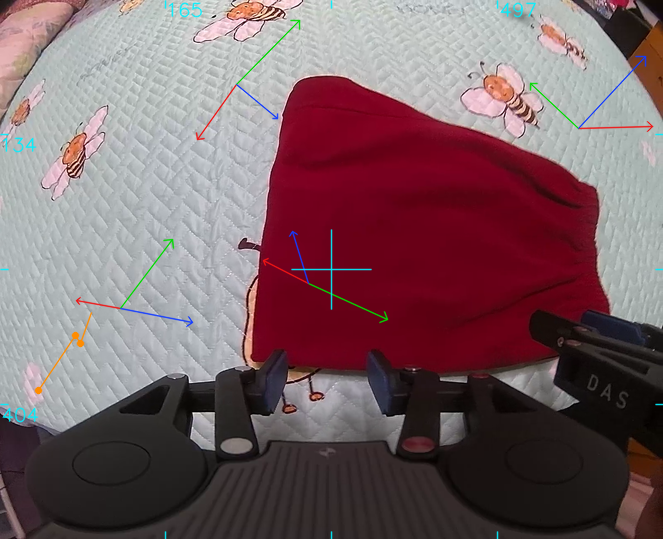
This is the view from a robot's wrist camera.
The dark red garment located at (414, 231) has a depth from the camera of 8.5 inches.
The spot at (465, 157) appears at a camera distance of 8.8 inches.
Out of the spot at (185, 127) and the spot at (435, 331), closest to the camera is the spot at (435, 331).
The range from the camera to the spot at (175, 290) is 9.4 inches.
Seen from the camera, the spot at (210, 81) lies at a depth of 11.4 inches.
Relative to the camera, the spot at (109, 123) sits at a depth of 11.4 inches.
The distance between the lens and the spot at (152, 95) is 11.5 inches.
